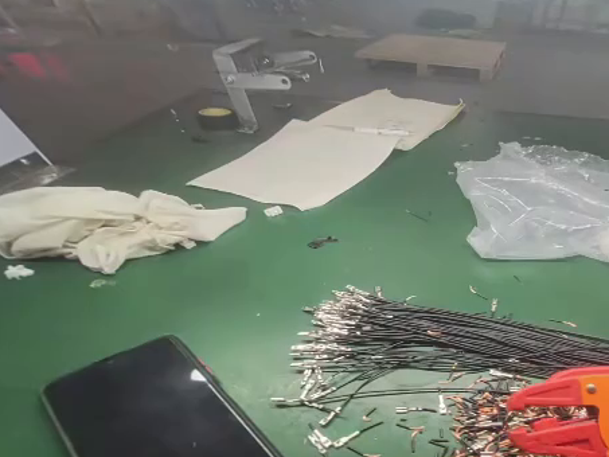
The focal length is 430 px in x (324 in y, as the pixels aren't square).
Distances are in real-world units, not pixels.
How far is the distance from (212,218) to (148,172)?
0.18 m

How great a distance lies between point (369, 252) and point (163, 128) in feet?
1.66

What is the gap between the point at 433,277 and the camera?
37.5cm

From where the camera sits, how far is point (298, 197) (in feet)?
1.76

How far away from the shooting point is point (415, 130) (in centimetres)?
68.0

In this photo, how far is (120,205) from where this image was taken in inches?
18.90

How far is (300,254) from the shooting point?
0.44m

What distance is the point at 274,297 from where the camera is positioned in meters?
0.39

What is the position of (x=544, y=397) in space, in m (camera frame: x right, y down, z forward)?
(0.090, 0.090, 0.141)

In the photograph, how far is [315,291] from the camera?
15.28 inches

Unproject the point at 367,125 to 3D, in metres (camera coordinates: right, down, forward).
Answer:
(0.098, -0.212, 0.716)

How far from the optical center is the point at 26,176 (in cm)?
65.4

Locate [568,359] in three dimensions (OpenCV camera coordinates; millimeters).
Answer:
(178, 122, 251)

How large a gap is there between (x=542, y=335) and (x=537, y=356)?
0.089ft

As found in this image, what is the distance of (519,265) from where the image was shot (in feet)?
1.21
